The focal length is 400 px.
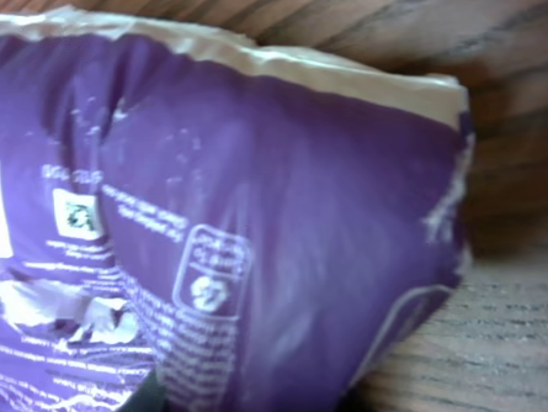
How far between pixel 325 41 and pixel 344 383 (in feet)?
0.233

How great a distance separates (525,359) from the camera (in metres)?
0.098

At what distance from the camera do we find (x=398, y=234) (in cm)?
6.2

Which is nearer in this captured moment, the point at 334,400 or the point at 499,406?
the point at 334,400

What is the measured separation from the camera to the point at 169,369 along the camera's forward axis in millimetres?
70

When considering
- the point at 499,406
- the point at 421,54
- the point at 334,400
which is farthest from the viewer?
the point at 499,406

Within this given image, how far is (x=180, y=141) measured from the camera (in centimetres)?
7.0

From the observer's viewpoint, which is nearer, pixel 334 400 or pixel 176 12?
pixel 334 400

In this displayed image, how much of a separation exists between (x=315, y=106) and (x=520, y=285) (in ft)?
0.206

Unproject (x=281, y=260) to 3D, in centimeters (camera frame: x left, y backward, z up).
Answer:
(-0.1, -6.3, -0.9)

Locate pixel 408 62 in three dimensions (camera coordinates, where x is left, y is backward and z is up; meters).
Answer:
(-0.028, -0.085, 0.030)

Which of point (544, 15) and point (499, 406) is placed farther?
point (499, 406)

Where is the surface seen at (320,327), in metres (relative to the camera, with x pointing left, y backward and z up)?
(-0.007, -0.064, -0.019)

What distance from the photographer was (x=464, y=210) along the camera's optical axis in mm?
91

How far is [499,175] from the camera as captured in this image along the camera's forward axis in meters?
0.086

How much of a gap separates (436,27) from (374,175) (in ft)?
0.127

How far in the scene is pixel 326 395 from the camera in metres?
0.064

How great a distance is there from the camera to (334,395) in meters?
0.064

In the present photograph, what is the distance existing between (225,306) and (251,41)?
0.065 metres

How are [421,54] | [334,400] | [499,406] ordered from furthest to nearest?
[499,406]
[421,54]
[334,400]

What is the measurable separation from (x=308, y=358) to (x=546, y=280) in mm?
58

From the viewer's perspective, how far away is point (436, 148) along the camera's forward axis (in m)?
0.066
